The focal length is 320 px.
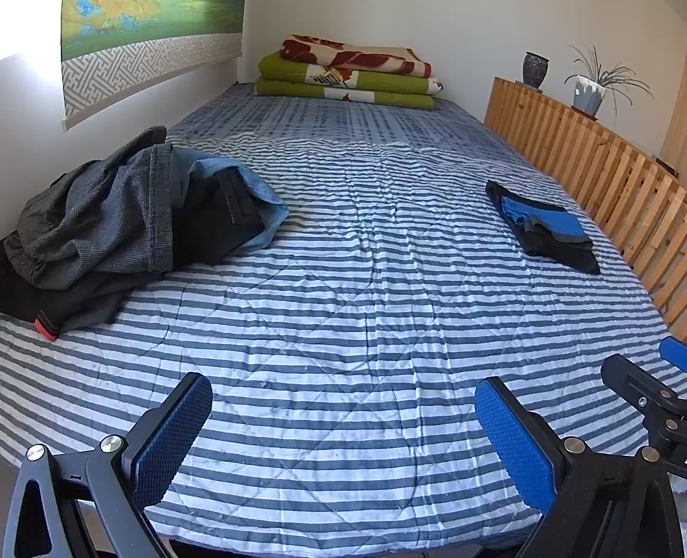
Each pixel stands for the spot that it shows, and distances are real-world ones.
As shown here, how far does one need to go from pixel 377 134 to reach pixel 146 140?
2.593 feet

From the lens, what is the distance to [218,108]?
1175 mm

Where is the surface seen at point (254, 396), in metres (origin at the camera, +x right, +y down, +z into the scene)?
(-0.097, 0.128, 0.319)

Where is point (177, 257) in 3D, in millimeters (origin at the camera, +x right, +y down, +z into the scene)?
(-249, -32, 429)

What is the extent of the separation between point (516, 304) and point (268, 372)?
1.247ft

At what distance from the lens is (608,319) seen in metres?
0.44

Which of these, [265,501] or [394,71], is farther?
[394,71]

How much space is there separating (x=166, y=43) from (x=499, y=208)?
1108mm

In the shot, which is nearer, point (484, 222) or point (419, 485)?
point (419, 485)

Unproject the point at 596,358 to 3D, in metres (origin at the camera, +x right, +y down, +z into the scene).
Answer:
(0.407, 0.129, 0.377)

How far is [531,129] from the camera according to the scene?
1.04m

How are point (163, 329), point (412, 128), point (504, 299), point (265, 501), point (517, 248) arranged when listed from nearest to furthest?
1. point (265, 501)
2. point (163, 329)
3. point (504, 299)
4. point (517, 248)
5. point (412, 128)

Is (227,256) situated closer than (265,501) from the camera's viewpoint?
No

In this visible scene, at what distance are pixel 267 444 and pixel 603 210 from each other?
1032mm

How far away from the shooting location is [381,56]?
4.060ft

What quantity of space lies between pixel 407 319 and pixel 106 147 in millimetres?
816

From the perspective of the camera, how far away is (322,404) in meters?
0.32

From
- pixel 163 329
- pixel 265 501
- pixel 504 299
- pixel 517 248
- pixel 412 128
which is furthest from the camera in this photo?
pixel 412 128

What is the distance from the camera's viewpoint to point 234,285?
43.2 centimetres

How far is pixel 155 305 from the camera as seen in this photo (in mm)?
392

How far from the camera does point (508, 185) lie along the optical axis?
31.23 inches

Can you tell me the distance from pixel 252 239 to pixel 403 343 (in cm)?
26.7

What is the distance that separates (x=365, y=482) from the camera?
10.28 inches
